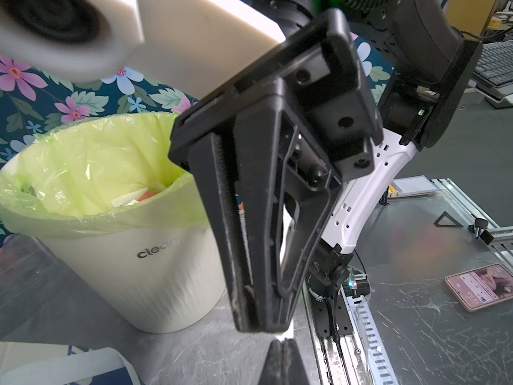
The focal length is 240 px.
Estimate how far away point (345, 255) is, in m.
0.41
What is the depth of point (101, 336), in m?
0.45
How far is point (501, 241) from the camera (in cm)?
65.3
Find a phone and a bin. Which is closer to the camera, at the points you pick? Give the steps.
Phone: pixel (486, 286), depth ≈ 54.8 cm
Bin: pixel (140, 250), depth ≈ 30.0 cm
Comparison: 30.0 < 54.8
Answer: bin
